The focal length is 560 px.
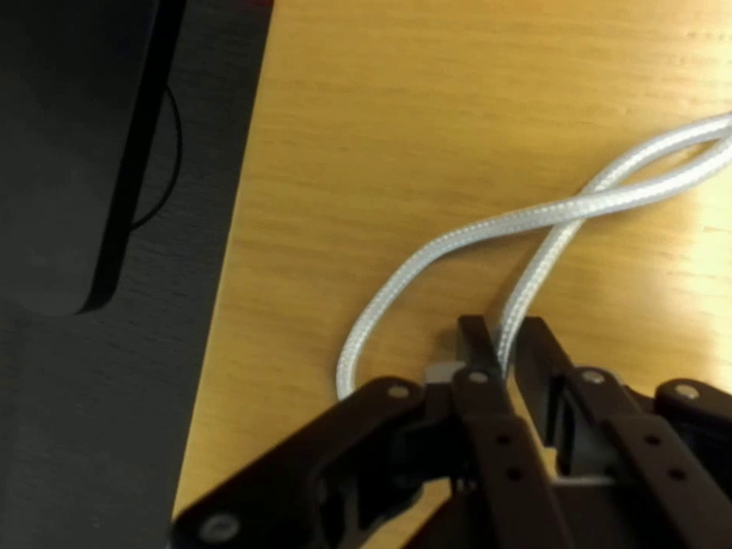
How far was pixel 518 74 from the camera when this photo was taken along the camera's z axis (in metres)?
0.169

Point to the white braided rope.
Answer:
(596, 201)

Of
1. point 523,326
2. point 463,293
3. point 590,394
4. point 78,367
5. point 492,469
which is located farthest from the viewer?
point 78,367

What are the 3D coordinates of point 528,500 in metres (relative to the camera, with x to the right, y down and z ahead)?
(0.024, 0.033, 0.080)

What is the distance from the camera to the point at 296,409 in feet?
0.681

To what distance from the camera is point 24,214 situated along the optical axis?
0.798 feet

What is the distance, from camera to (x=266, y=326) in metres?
0.207

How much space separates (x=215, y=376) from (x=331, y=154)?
95 millimetres

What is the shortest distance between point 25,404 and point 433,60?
134.8 cm

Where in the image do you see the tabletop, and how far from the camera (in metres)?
(383, 137), 0.185 metres

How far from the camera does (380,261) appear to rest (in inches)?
7.48

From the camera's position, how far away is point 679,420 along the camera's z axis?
111 millimetres

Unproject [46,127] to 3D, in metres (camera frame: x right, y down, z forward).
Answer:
(-0.128, -0.059, 0.234)

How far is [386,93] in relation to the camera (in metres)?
0.182

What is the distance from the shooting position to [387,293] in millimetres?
185

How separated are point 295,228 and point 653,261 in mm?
117

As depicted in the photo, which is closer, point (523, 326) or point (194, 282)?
point (523, 326)

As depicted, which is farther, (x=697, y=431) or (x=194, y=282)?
(x=194, y=282)

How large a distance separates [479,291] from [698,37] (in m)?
0.096
